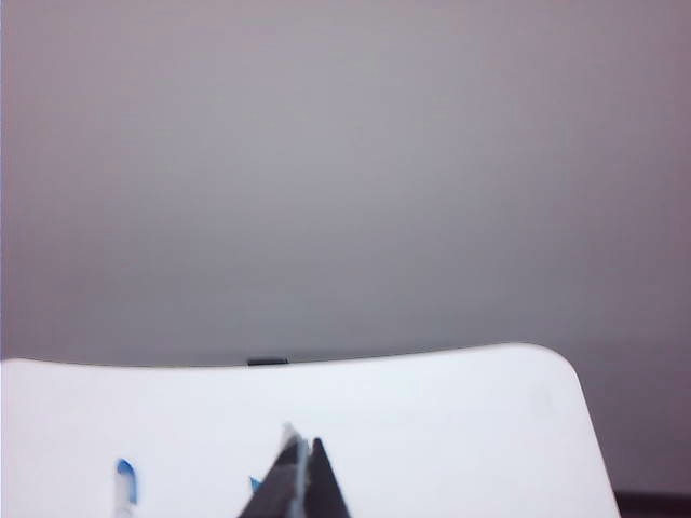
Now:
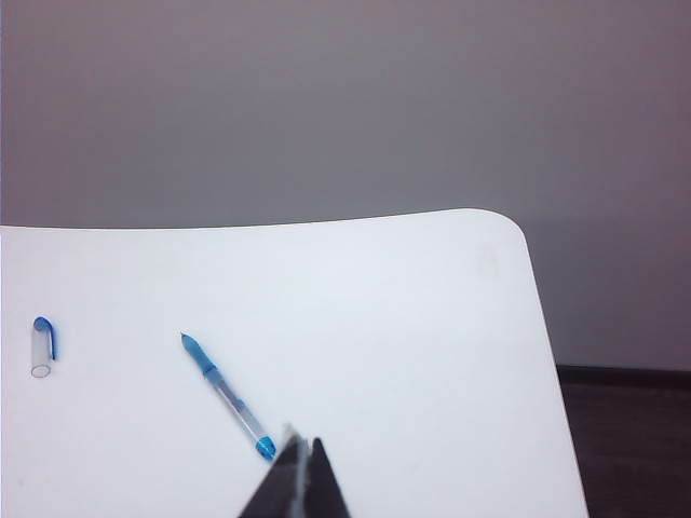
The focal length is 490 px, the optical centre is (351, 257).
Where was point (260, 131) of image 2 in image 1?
[315, 264]
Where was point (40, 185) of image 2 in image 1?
[116, 317]
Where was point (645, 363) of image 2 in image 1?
out of view
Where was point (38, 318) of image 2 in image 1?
[121, 462]
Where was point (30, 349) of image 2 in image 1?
[113, 493]
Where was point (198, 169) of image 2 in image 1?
[257, 300]
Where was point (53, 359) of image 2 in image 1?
[134, 504]
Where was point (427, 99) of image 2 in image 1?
[469, 232]
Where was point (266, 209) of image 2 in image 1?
[319, 335]
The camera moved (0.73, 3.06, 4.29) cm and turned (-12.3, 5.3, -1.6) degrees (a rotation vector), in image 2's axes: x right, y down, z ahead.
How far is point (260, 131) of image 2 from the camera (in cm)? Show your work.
In image 1: (315, 264)
Lens distortion: small
Without the rotation = (315, 264) rotated by (12.3, -5.3, 1.6) degrees = (269, 155)
Shift in y = 155 - 131 = 24 px
Pixels from centre = 155 - 257 = -102 px
Depth = (focal length × move down - pixels from centre × move ahead) / shift = (490 × 3.06 - (-102) × 4.29) / 24 = (1499.4 - (-437.58)) / 24 = 1936.98 / 24 = 80.7 cm
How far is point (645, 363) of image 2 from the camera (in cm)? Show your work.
In image 1: out of view, so can't triangulate
Estimated depth ≈ 100.9 cm
